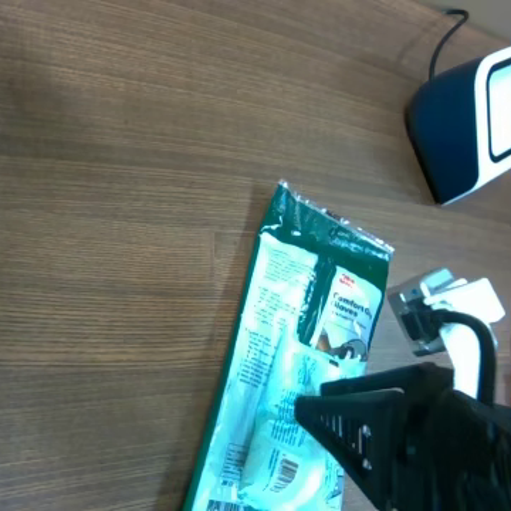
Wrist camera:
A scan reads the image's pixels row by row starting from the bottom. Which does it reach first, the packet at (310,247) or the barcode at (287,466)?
the barcode
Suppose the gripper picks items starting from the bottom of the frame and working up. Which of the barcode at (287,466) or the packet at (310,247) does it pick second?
the packet
